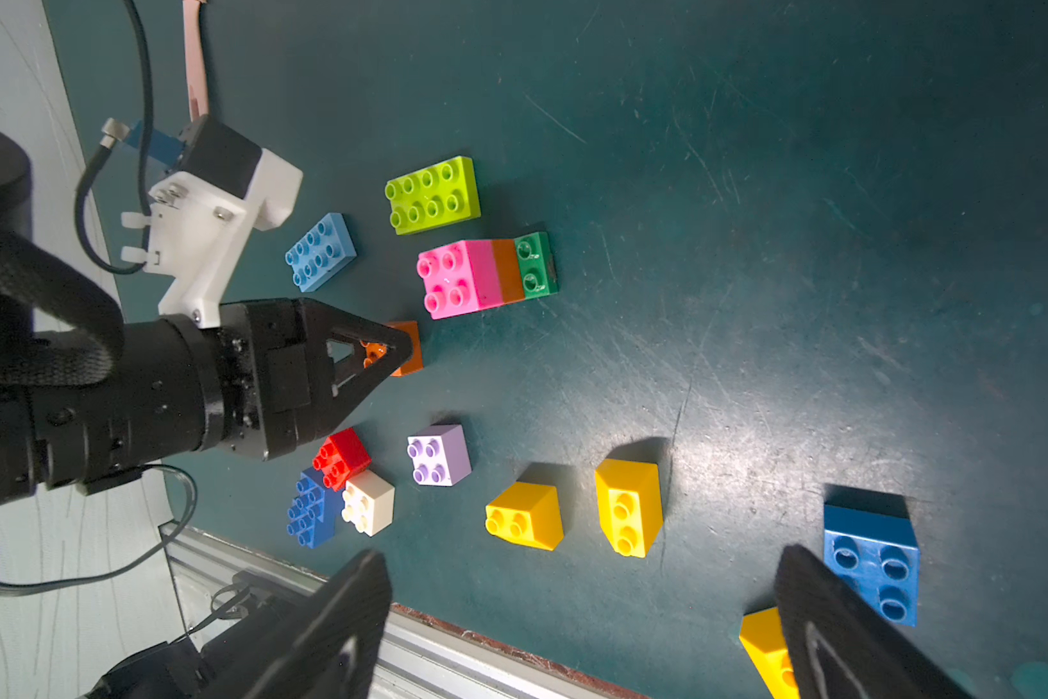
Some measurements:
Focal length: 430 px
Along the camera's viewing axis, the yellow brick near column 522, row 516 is 24 cm out.
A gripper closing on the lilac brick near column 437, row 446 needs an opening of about 4 cm.
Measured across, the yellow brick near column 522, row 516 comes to 4 cm.
